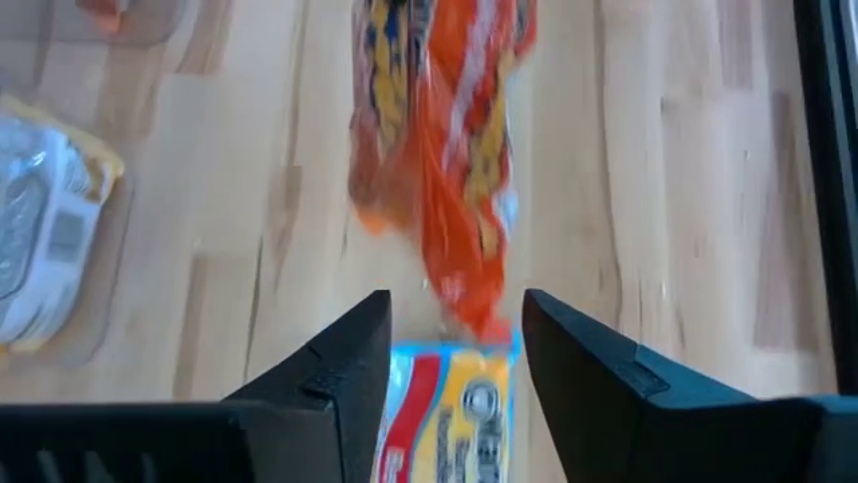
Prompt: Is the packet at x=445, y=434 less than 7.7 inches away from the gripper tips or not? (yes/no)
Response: Yes

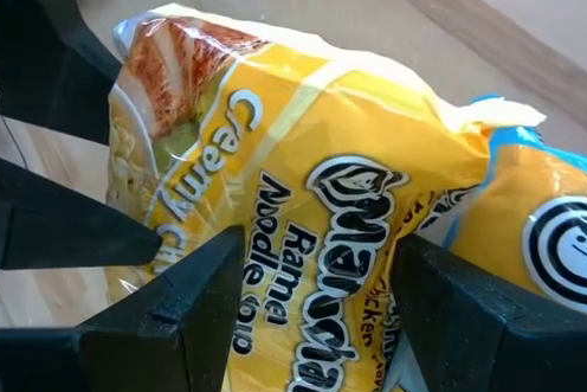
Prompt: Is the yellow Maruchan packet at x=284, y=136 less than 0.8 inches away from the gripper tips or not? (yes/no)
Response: No

